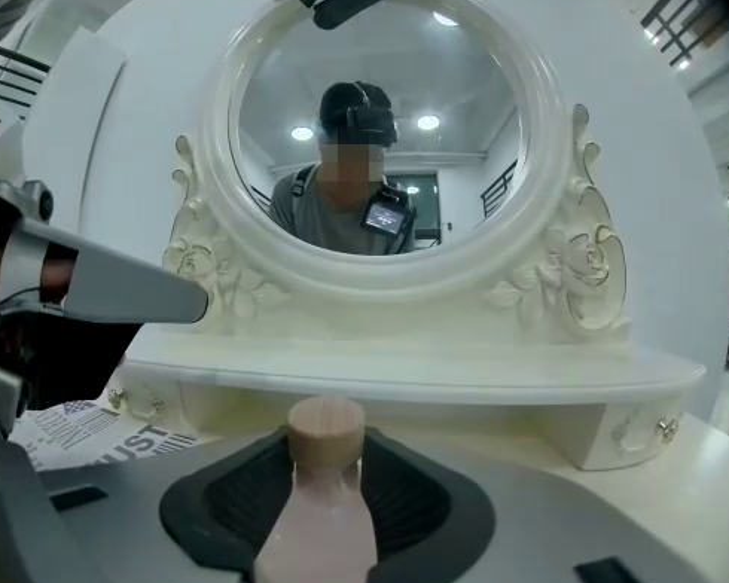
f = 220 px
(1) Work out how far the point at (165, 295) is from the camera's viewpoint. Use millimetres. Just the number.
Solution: 85
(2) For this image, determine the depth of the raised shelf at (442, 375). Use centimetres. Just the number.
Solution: 15.3
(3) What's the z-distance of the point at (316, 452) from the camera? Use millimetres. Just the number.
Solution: 79
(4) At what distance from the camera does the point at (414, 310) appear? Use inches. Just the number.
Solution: 9.5
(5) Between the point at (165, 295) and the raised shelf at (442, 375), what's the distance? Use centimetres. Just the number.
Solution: 17.9
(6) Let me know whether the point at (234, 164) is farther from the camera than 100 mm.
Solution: Yes
